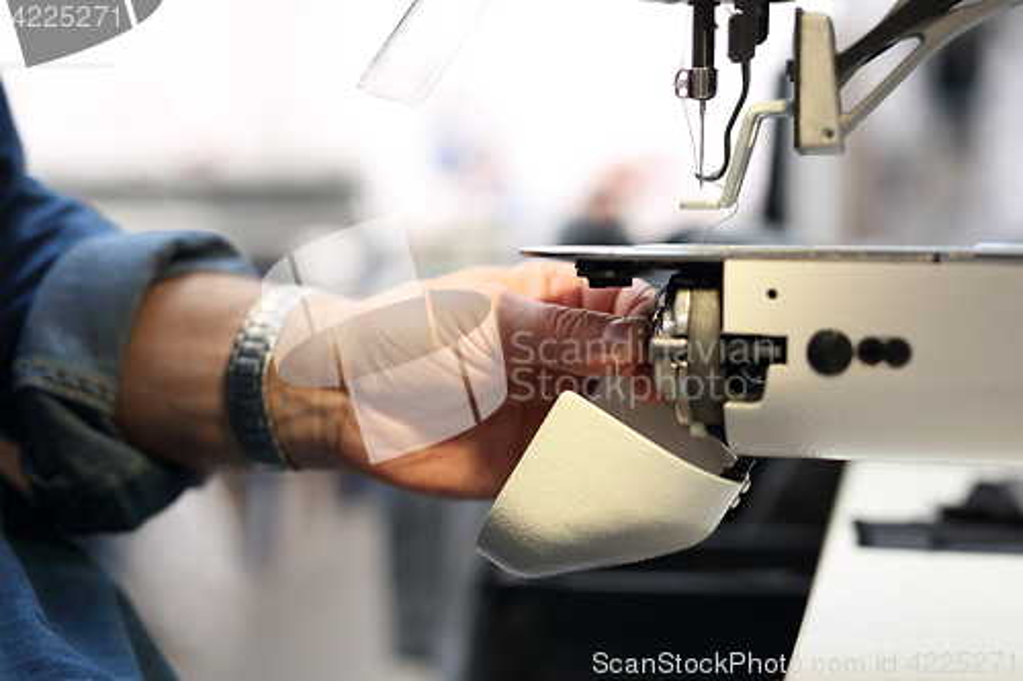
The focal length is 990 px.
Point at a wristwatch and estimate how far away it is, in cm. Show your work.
Position in the image: (254, 377)
Opposite edges: (252, 463), (267, 293)
Span in the image = √((267 − 252)² + (463 − 293)²) = 171 px
Actual span ≈ 6.6 cm
Depth = focal length × actual span / span in the image = 990 × 6.6 / 171 = 38.2 cm
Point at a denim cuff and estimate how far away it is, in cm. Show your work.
Position in the image: (93, 377)
Opposite edges: (70, 530), (125, 236)
Span in the image = √((125 − 70)² + (530 − 236)²) = 299 px
Actual span ≈ 11.3 cm
Depth = focal length × actual span / span in the image = 990 × 11.3 / 299 = 37.4 cm
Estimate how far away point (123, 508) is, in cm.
38.3
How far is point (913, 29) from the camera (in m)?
0.283
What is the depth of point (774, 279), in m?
0.249
